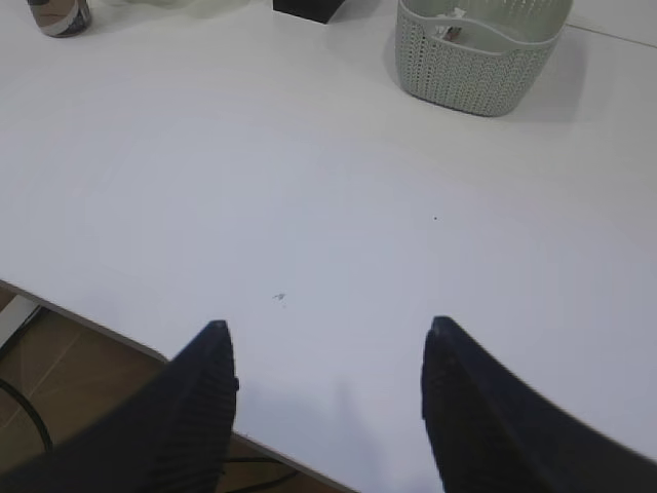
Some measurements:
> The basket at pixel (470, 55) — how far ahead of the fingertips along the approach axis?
37.3cm
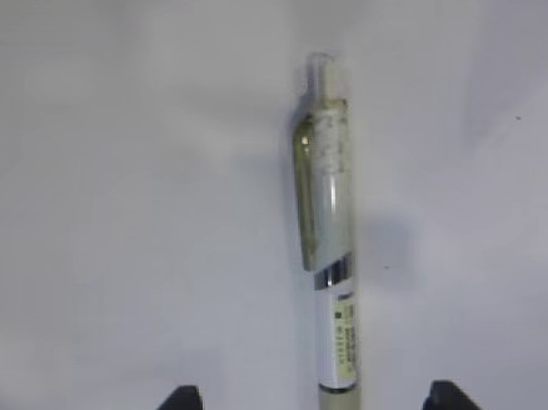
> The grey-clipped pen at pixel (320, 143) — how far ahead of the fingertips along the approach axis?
6.6cm
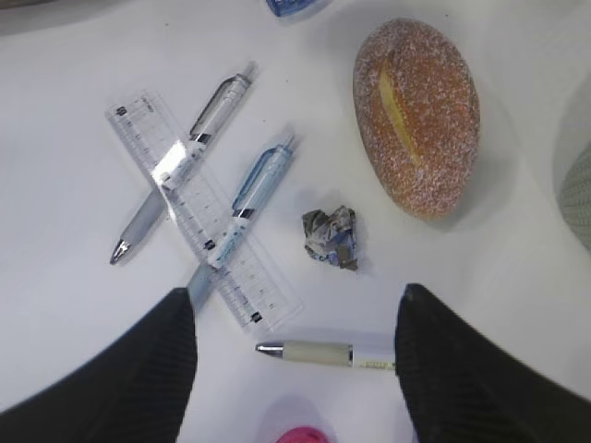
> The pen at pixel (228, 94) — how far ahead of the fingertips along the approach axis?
18.9cm
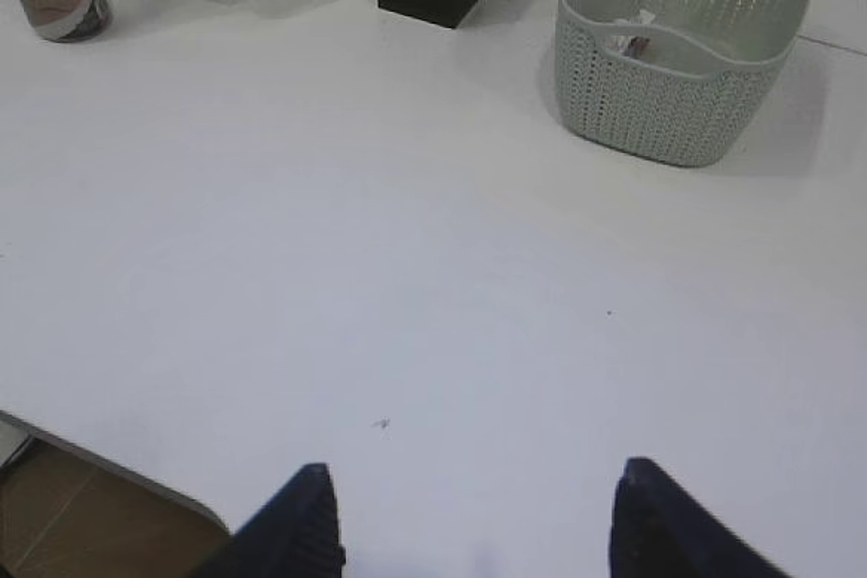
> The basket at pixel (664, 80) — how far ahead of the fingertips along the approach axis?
37.6cm
